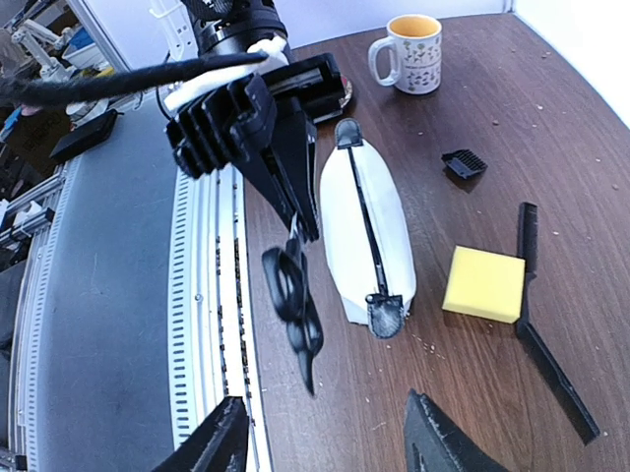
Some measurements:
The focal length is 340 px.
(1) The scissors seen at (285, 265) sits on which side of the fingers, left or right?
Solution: left
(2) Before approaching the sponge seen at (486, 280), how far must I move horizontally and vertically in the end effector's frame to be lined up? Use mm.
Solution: 181 right, 94 down
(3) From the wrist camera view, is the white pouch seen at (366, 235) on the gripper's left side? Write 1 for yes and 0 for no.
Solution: 0
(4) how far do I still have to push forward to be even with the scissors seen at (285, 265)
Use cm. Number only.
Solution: 4.9
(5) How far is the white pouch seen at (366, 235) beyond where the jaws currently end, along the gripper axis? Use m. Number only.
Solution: 0.230
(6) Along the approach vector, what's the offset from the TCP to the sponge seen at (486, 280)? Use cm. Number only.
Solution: 22.4
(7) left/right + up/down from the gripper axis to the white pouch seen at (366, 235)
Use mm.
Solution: 42 right, 43 down
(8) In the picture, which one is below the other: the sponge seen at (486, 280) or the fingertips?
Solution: the fingertips
